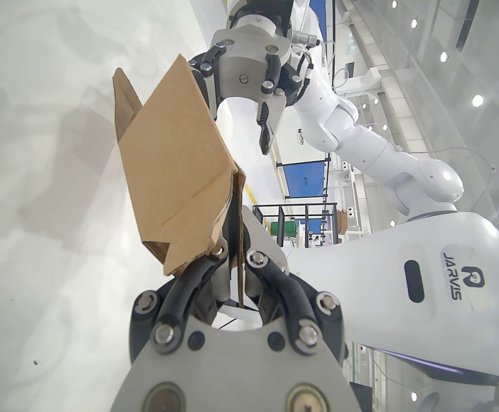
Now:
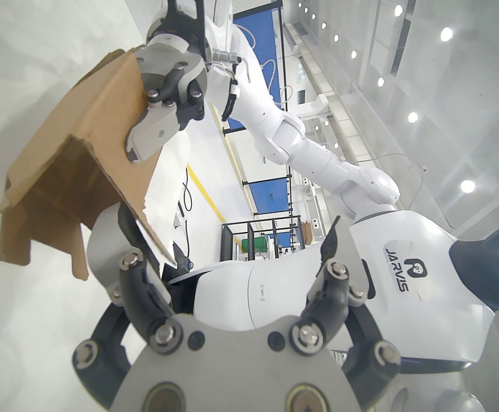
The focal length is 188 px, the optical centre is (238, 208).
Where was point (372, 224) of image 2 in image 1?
[430, 224]
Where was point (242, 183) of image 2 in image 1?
[276, 165]
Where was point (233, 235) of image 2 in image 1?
[263, 217]
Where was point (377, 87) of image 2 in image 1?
[438, 63]
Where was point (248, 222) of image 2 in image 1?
[280, 206]
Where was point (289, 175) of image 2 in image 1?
[328, 159]
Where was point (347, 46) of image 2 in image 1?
[406, 14]
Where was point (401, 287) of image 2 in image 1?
[454, 295]
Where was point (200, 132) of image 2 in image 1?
[237, 110]
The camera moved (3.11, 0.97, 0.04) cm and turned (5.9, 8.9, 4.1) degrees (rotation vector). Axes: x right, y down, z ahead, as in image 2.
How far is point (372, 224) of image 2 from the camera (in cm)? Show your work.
Match in image 1: (430, 224)
Lens distortion: too large to triangulate
Estimated depth ≈ 37.4 cm
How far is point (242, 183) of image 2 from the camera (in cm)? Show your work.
Match in image 1: (276, 165)
Lens distortion: small
Corrected for the turn = (276, 165) rotated by (-5.9, -8.9, -4.1) degrees = (244, 184)
Disparity in x = 244 - 242 = 2 px, too small to triangulate
Estimated depth ≈ 409.7 cm
